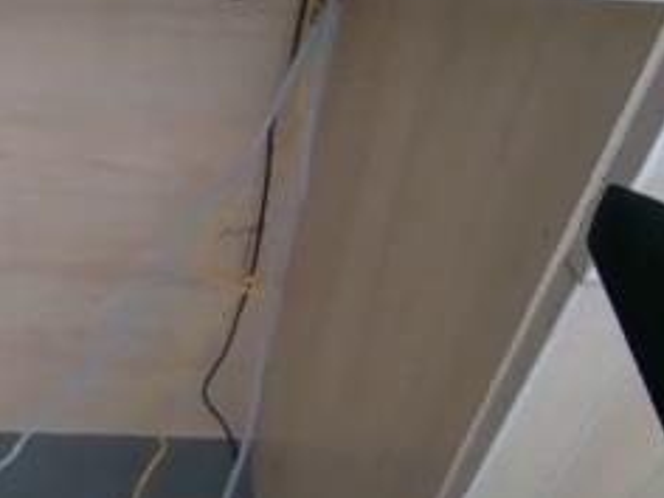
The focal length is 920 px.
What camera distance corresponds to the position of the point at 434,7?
0.612 meters

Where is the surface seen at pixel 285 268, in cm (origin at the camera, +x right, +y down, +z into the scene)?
(-5.0, 2.2, 101.6)

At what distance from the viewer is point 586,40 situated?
0.431 m

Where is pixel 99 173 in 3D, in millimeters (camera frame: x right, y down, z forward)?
(-235, -77, 936)

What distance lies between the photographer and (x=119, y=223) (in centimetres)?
98.2

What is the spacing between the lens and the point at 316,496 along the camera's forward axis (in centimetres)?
86.4

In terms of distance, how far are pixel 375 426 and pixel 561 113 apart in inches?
12.68

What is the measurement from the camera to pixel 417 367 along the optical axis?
615 mm

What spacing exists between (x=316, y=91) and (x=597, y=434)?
0.459 meters

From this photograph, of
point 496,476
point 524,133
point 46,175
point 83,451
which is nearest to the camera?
point 524,133

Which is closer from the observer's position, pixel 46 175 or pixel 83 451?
pixel 46 175

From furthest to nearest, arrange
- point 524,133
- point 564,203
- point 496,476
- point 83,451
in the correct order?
point 83,451
point 496,476
point 524,133
point 564,203

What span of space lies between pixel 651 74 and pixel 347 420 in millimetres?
453

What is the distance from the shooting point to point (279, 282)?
40.85 inches

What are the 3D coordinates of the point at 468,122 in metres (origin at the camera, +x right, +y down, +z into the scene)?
(0.076, -0.071, 0.553)

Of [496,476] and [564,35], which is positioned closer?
[564,35]

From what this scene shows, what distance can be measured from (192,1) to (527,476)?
1.660 feet

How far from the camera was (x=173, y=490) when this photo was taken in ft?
3.851

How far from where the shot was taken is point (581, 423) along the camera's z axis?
51.1 centimetres

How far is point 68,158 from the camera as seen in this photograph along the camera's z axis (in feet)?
3.008

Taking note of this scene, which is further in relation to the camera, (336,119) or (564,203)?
(336,119)

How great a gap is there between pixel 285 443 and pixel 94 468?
0.315m

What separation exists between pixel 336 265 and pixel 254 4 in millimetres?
245
